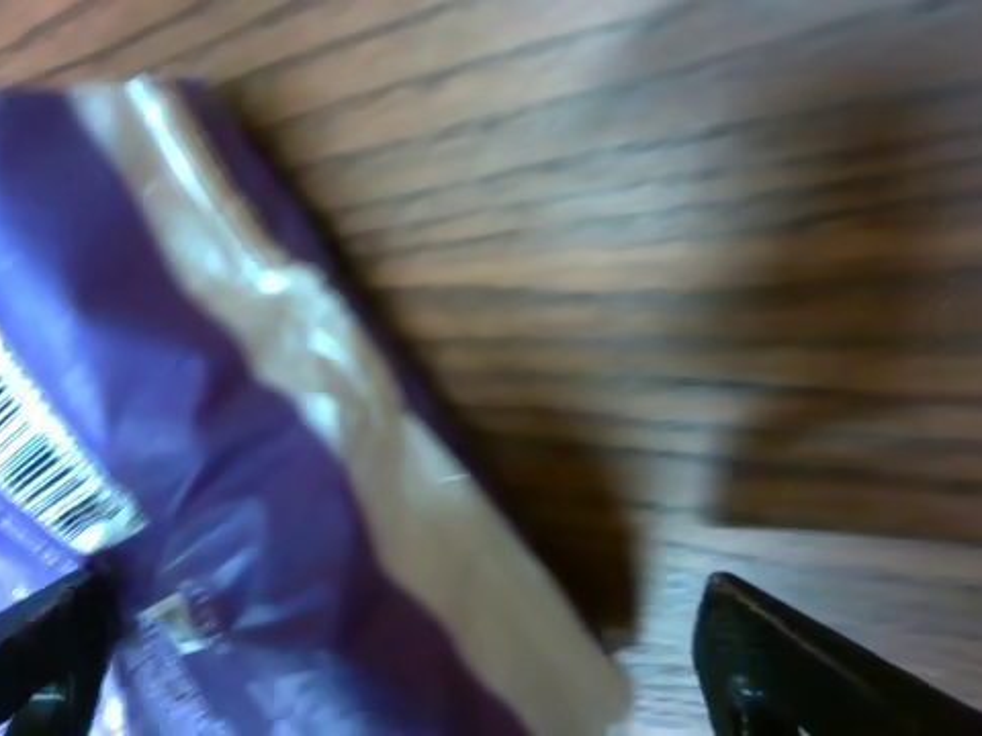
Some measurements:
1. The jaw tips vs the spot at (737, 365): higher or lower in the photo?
Lower.
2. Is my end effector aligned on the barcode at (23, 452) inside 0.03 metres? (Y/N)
N.
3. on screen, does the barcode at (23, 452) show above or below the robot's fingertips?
Above.
